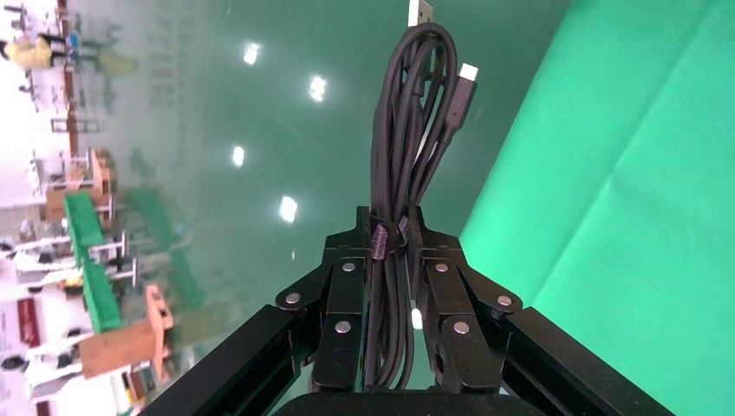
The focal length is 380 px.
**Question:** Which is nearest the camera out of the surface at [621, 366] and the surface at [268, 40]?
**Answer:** surface at [621, 366]

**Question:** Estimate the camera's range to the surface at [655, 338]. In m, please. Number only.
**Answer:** 0.364

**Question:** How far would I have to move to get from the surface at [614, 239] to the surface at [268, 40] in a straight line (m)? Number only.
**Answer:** 0.707

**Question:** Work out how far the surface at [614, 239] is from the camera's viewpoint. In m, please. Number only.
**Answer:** 0.376

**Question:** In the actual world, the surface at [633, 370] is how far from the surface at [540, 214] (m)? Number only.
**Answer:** 0.183

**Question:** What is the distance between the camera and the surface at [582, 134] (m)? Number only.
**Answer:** 0.382

